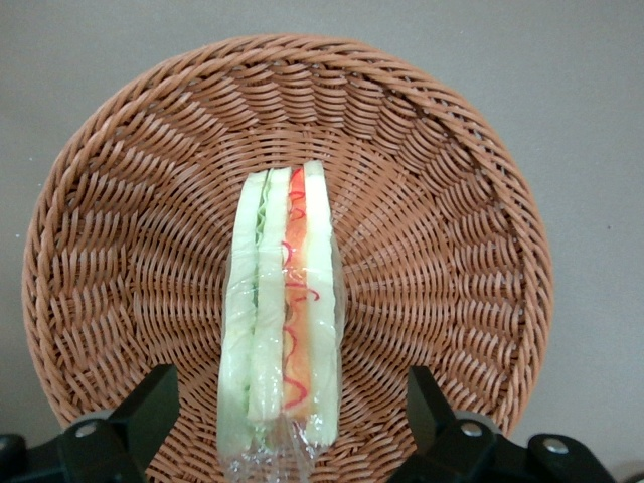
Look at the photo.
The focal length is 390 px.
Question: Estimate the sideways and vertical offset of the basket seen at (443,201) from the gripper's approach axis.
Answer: right 8.7 cm / up 6.6 cm

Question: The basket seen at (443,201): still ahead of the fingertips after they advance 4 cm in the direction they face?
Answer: yes

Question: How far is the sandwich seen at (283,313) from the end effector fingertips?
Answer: approx. 2.5 cm

